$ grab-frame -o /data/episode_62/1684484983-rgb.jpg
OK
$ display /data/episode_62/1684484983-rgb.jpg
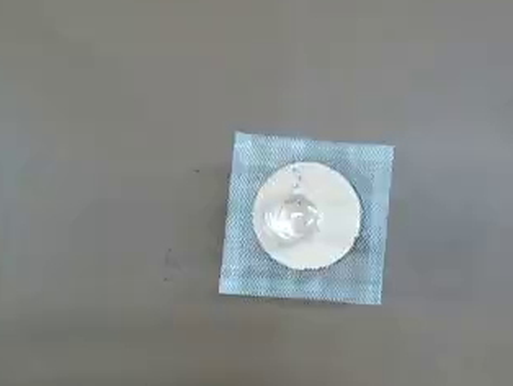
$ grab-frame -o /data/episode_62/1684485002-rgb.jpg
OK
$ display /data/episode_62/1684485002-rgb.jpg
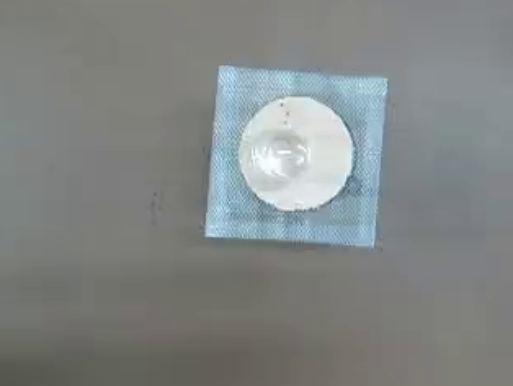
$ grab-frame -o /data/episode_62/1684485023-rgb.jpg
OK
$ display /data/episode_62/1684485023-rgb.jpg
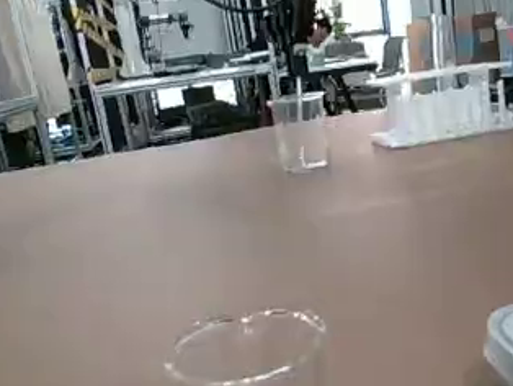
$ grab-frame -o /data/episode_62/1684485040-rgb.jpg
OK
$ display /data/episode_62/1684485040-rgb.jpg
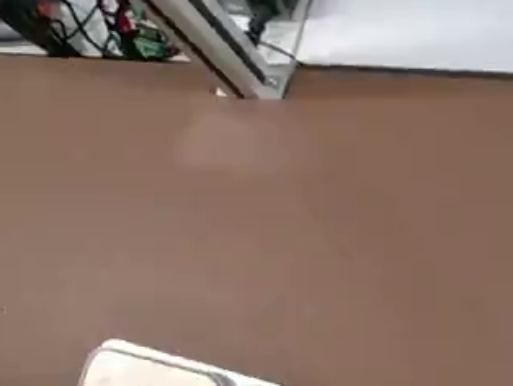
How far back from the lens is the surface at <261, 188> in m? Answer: 0.608
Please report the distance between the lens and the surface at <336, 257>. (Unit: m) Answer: 0.553
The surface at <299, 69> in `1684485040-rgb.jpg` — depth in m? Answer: 0.642
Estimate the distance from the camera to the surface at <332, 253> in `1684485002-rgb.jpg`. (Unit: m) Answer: 0.593
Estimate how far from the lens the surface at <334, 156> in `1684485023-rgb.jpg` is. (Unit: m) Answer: 0.955
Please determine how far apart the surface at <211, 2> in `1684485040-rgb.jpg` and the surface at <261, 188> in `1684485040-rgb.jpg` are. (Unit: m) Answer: 0.173
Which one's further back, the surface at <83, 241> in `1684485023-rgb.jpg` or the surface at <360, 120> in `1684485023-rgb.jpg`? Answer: surface at <360, 120> in `1684485023-rgb.jpg`
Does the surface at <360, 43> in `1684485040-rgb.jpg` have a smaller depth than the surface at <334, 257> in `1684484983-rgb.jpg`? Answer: No
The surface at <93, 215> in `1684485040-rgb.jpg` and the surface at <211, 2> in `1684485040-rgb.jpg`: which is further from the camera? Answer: surface at <93, 215> in `1684485040-rgb.jpg`
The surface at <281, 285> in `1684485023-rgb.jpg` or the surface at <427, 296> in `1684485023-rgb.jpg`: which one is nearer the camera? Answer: surface at <427, 296> in `1684485023-rgb.jpg`
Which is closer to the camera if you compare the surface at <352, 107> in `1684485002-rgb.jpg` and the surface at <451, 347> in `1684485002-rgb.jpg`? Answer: surface at <352, 107> in `1684485002-rgb.jpg`
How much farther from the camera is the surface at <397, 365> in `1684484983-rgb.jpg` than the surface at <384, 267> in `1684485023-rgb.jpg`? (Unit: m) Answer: 0.128
